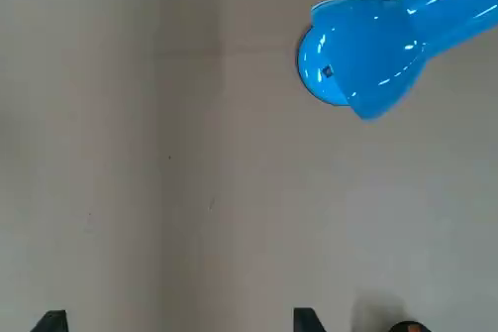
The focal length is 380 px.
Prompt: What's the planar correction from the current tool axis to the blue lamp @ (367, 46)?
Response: Right by 5.1in, then up by 5.4in

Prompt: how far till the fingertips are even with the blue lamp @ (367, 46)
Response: 5.7in

